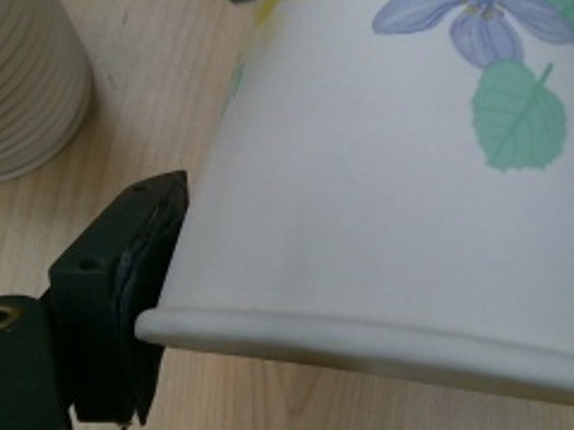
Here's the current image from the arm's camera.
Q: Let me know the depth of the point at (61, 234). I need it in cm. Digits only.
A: 17.5
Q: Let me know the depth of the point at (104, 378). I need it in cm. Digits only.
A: 7.6
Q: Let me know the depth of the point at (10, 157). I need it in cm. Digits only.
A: 16.4
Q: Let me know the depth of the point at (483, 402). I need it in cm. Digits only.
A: 17.3
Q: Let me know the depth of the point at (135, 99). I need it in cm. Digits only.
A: 18.6
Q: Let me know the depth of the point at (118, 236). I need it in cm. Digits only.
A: 7.7
